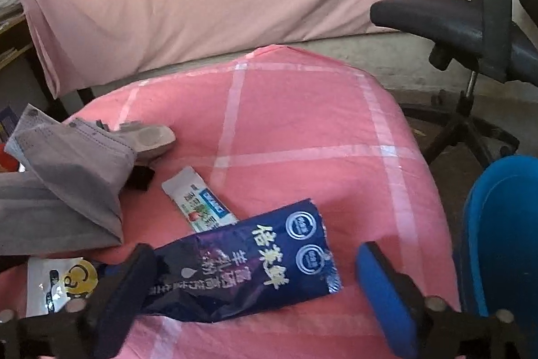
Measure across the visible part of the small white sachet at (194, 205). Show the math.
True size ≈ 2.1 cm
Edges: (183, 215), (211, 192)
Size in the image = sqrt((211 - 183)^2 + (215 - 192)^2) = 36 px
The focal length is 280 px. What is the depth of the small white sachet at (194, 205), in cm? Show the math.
Depth = focal length * true size / size in the image = 280 * 2.1 / 36 = 16.3 cm
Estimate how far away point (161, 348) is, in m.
0.095
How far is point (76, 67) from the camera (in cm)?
106.3
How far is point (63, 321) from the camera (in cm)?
5.7
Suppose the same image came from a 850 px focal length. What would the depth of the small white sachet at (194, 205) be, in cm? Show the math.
Depth = focal length * true size / size in the image = 850 * 2.1 / 36 = 49.6 cm
